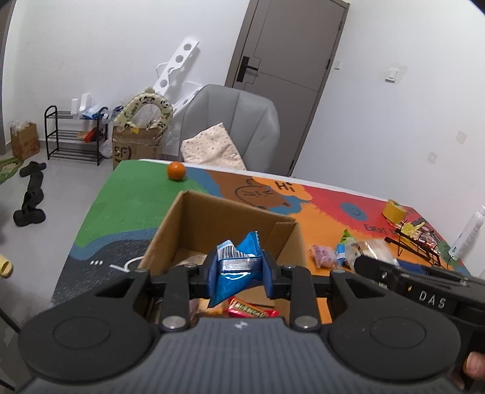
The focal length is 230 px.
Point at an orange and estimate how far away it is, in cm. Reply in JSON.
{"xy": [176, 171], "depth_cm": 47.3}
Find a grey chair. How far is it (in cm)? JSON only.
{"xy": [233, 129], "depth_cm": 109.3}
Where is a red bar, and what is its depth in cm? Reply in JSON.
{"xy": [251, 311], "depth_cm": 24.5}
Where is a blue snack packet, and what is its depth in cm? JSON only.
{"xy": [238, 266], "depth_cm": 13.3}
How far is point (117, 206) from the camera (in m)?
0.36
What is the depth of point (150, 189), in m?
0.43
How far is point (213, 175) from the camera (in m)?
0.55
